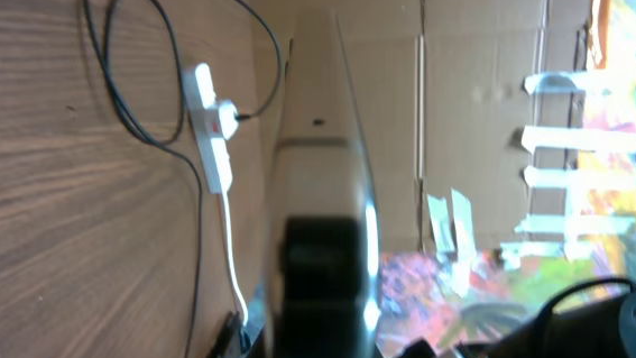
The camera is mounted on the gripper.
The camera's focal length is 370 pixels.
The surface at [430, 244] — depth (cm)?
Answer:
Estimated at 107.7 cm.
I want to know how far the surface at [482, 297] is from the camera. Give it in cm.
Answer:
111.7 cm or so.
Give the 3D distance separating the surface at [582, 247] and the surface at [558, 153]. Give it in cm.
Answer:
Around 30.7 cm.
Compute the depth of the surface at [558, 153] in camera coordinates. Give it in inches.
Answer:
The camera is 39.1 in from the surface at [558, 153].
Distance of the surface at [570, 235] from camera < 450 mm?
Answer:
nope
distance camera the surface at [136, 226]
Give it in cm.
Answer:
Somewhere near 39.2 cm.
